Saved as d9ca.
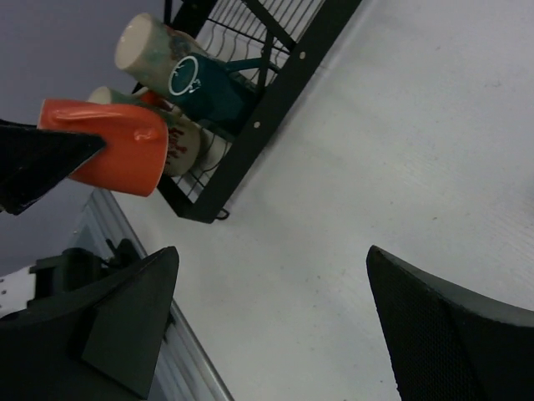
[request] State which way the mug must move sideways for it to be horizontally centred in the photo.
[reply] Right.
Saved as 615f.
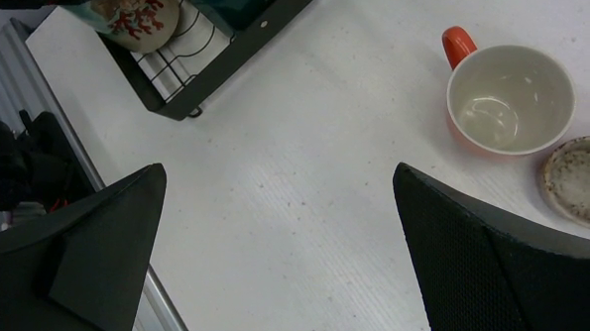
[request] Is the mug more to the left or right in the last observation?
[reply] Right.
